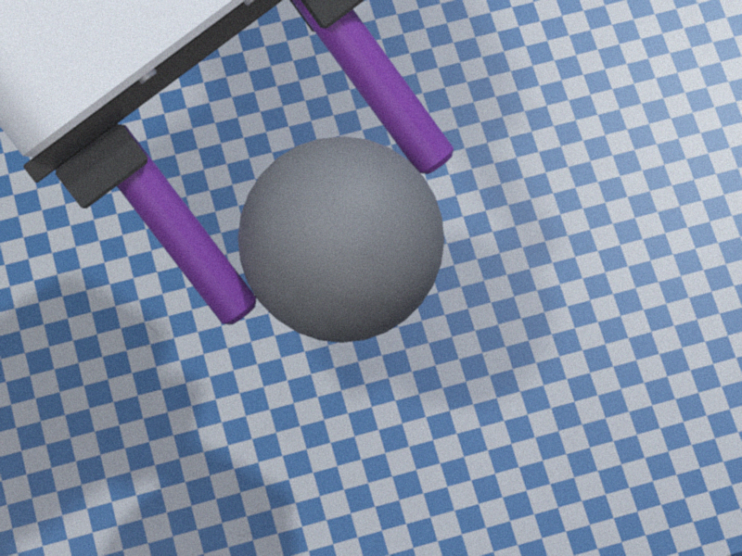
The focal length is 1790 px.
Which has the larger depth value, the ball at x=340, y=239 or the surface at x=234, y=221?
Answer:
The surface at x=234, y=221
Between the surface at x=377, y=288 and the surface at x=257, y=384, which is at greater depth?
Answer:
The surface at x=257, y=384
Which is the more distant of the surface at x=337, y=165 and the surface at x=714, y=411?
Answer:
The surface at x=714, y=411
